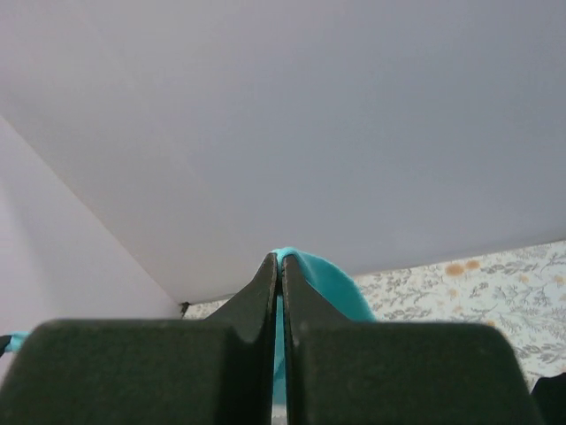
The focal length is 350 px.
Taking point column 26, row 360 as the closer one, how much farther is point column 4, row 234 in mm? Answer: Around 791 millimetres
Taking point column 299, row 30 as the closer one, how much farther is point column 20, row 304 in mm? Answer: Around 182 millimetres
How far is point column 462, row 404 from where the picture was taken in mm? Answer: Around 28 millimetres
